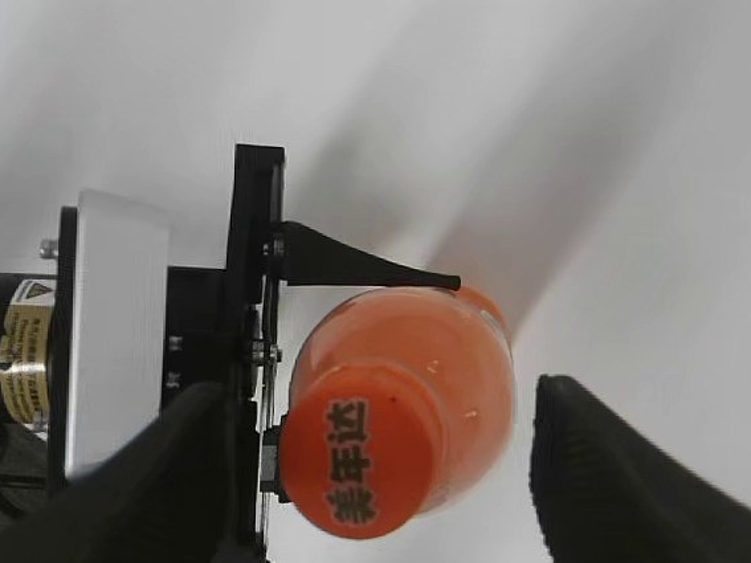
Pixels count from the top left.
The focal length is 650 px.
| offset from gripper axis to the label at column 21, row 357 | 4.8 in left; 1.6 in down |
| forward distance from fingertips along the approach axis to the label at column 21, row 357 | 4.0 in |
